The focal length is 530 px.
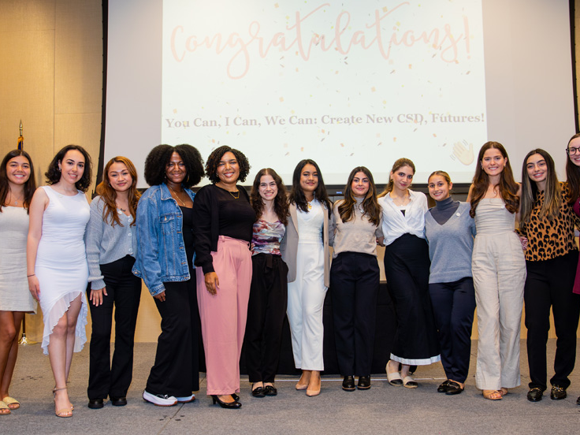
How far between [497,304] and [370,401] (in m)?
1.00

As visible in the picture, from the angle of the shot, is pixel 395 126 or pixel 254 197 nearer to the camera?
pixel 254 197

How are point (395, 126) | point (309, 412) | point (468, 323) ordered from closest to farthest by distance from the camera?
1. point (309, 412)
2. point (468, 323)
3. point (395, 126)

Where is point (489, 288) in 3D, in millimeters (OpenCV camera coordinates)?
(1249, 442, 3414)

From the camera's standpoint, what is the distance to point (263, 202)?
3541mm

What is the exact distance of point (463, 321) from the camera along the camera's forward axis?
3.52 meters

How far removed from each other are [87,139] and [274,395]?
4.03 m

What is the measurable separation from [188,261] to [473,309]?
186cm

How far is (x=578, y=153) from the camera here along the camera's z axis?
3.29 metres

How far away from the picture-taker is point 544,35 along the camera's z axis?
540 centimetres

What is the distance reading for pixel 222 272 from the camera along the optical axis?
3174 mm

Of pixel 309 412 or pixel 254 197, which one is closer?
pixel 309 412

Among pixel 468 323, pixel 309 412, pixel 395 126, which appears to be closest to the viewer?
pixel 309 412

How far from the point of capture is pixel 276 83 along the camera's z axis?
210 inches

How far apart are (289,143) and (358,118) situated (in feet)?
2.35

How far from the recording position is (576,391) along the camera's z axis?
3487mm

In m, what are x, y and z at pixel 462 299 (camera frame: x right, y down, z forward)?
(1.12, 0.53, 3.53)

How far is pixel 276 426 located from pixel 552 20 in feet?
15.9

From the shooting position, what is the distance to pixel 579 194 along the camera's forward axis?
333 centimetres

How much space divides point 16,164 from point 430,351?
115 inches

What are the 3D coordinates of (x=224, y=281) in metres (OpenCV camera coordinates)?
(-0.39, 0.38, 3.16)

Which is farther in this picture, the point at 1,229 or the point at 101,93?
the point at 101,93

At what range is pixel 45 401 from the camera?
10.7 feet
